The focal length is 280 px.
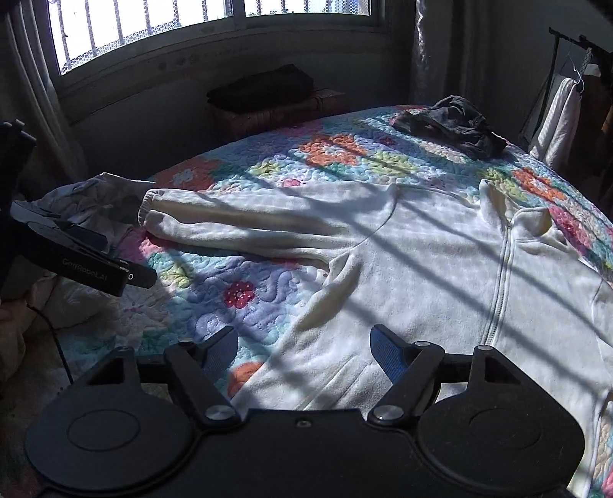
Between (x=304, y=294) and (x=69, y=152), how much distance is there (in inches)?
30.80

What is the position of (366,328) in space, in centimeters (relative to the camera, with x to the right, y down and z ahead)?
(7.8, 7.7, 34.1)

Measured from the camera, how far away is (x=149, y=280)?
23.1 centimetres

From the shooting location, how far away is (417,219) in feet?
1.522

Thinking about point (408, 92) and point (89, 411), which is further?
point (408, 92)

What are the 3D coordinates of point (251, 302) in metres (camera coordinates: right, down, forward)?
(-0.072, 0.051, 0.393)

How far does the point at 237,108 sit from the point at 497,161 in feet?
2.480

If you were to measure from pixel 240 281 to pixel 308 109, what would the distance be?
64.1cm

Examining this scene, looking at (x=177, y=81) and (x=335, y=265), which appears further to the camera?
(x=177, y=81)

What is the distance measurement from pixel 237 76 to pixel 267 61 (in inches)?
5.23

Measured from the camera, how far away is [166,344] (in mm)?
355

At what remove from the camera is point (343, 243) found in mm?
426

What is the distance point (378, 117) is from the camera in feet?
2.608

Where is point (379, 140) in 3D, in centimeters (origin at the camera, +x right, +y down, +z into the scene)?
(20.2, -33.4, 69.1)

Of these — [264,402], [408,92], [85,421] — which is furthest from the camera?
[408,92]

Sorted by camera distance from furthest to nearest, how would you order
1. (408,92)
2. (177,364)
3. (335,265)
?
1. (408,92)
2. (335,265)
3. (177,364)

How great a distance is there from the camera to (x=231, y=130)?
2.442ft

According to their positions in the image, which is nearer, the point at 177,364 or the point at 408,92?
the point at 177,364

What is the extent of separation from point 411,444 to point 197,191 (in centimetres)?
63.0

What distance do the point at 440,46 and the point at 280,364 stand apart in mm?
1322

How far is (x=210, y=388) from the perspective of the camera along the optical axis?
0.068m

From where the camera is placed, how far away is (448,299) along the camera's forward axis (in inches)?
14.06

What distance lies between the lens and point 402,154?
0.636m
